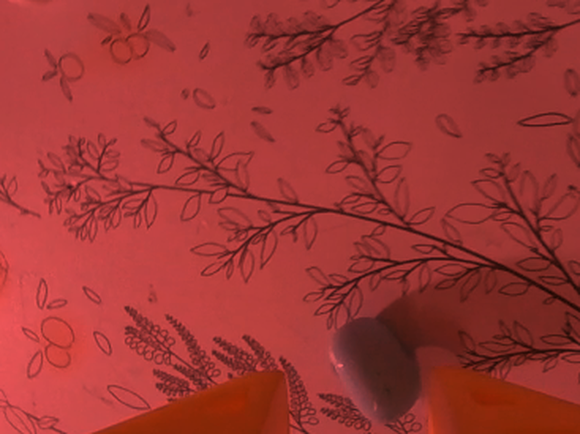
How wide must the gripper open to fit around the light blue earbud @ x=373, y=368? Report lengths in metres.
~0.015 m
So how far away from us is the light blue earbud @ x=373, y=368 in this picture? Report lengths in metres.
~0.121 m
